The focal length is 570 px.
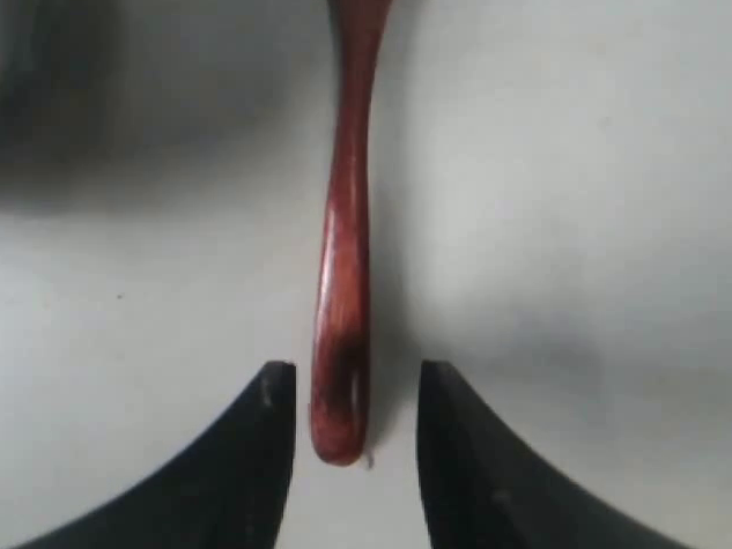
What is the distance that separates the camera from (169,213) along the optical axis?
0.471ft

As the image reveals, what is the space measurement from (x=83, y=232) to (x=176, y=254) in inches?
0.91

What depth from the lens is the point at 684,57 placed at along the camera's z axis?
14.7 centimetres

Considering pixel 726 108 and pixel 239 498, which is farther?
pixel 726 108

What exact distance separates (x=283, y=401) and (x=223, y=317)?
55mm

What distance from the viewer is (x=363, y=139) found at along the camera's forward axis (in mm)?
140

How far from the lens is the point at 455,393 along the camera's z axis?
0.101 m

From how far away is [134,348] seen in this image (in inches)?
5.76

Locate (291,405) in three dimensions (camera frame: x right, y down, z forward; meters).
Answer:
(-0.014, 0.024, 0.107)

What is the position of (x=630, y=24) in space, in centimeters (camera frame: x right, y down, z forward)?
(6.8, -6.4, 14.5)

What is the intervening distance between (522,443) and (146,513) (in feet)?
0.172

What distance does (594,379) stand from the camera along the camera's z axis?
0.153 m

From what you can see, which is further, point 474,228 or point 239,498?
point 474,228

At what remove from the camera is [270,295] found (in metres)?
0.147

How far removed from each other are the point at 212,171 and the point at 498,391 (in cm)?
9.3

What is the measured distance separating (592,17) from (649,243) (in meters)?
0.060

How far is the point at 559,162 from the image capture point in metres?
0.147

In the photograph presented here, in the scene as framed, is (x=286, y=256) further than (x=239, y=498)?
Yes

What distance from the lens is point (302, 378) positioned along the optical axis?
0.489ft

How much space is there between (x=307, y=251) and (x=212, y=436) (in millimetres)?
68

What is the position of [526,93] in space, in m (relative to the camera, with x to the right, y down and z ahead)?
(0.041, -0.047, 0.145)
